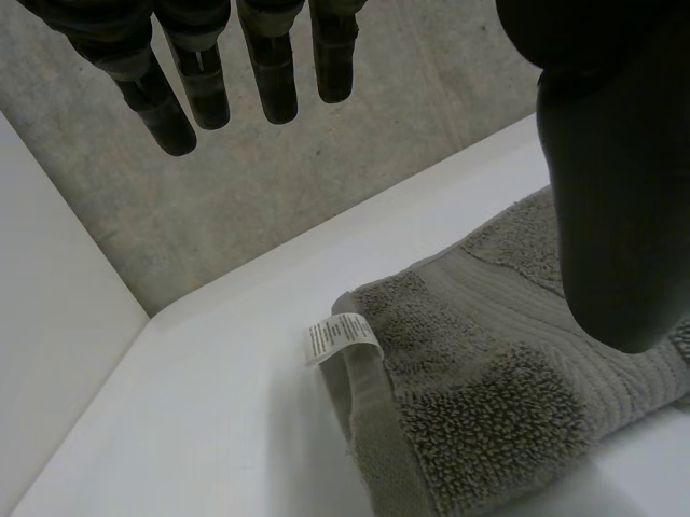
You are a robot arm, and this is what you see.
point x=74, y=339 or point x=661, y=427 nearer to camera -> point x=661, y=427
Distance from camera to point x=657, y=424: does it exceed 7 cm? Reply YES or NO. -> YES.
Point x=165, y=374 and point x=299, y=39: which is further from the camera? -> point x=299, y=39
Can you measure point x=341, y=228 to point x=661, y=427? (in cm) Digits only. -> 46.1
Quick check: how far is point x=299, y=39 from point x=74, y=339? (in cm) Digits only. -> 48.6
